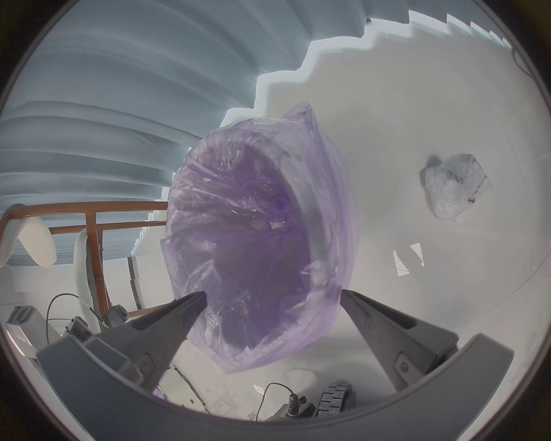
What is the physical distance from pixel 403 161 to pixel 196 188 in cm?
36.0

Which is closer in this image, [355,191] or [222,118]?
[355,191]

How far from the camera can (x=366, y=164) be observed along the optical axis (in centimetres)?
26.0

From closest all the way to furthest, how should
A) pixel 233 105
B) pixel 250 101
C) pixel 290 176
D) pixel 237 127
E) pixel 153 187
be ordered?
1. pixel 290 176
2. pixel 237 127
3. pixel 250 101
4. pixel 233 105
5. pixel 153 187

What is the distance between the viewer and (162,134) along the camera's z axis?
36.8cm

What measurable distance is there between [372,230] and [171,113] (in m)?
0.61

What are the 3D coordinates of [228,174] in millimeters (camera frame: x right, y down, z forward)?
(-49, -50, 151)

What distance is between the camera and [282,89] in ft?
1.17

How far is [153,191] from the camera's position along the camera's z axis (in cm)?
71.2

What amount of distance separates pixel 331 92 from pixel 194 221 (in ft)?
1.37

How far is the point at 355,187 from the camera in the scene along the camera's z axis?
27.3 cm

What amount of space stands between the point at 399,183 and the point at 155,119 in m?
0.64

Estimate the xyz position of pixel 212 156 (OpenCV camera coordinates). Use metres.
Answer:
(-0.064, -0.067, 0.140)

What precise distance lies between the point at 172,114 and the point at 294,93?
36.6 cm

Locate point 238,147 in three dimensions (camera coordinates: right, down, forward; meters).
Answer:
(-0.030, -0.061, 0.113)

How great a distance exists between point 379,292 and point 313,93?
49.8cm

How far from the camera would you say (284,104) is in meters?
0.36

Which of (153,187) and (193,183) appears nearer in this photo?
(193,183)

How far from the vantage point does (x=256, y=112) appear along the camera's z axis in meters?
0.41

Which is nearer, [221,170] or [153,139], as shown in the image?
[221,170]

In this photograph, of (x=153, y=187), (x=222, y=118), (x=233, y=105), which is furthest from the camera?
(x=153, y=187)

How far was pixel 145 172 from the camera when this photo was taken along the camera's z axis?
53.3cm

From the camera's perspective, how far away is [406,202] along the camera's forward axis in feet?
0.72
